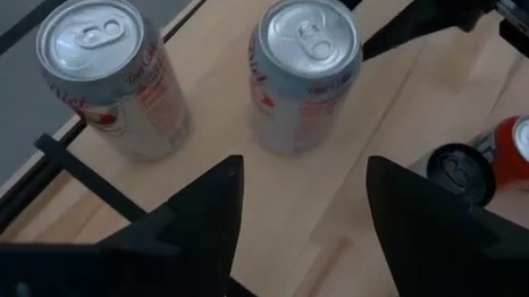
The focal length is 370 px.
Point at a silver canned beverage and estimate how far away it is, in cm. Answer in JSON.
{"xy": [109, 75], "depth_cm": 18.2}
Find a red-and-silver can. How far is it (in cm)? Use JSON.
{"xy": [526, 147], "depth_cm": 33.5}
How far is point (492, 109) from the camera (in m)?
0.486
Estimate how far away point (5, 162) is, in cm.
124.3
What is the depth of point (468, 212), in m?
0.071
